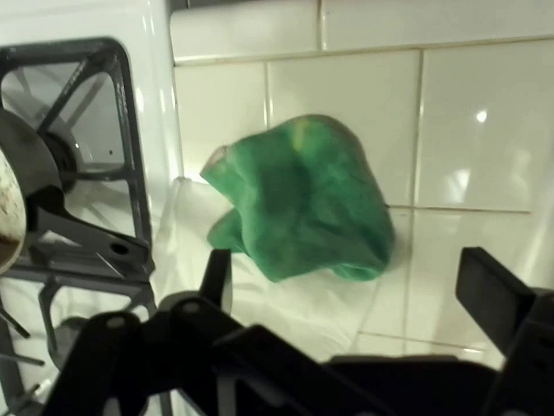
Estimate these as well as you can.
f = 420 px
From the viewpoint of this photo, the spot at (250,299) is 0.372 m away.
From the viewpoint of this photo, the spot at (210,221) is 0.370 m away.
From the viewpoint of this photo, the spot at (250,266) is 0.368 m away.
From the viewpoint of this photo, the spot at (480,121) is 0.292 m away.
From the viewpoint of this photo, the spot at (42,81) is 0.409 m away.
